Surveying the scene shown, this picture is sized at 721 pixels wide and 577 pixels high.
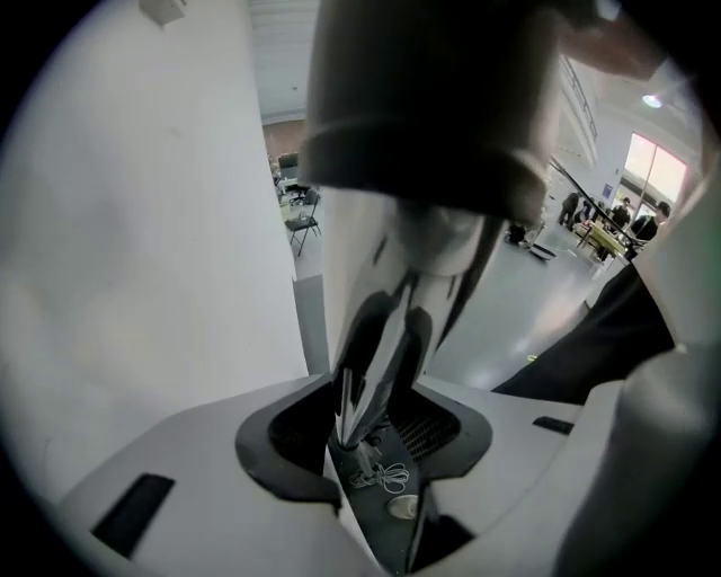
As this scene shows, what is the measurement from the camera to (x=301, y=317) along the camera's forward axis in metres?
1.160

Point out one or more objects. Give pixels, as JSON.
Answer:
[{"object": "glossy white-and-black wand tube", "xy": [376, 326]}]

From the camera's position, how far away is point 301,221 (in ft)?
6.826

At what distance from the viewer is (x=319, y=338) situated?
1.043 metres

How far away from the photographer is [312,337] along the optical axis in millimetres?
1044

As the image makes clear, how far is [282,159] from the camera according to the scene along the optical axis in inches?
105.10
